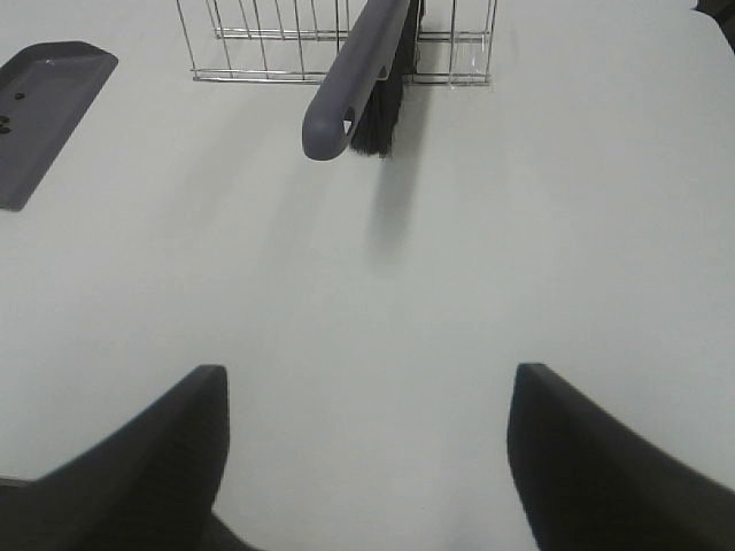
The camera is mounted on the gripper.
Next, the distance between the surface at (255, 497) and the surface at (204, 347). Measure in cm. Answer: 10.9 cm
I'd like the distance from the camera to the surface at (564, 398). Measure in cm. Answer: 10.0 cm
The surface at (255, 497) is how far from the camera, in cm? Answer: 33.1 cm
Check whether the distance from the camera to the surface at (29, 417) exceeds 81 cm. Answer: no
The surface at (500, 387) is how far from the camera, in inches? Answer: 14.5 in
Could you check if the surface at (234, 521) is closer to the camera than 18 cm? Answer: no
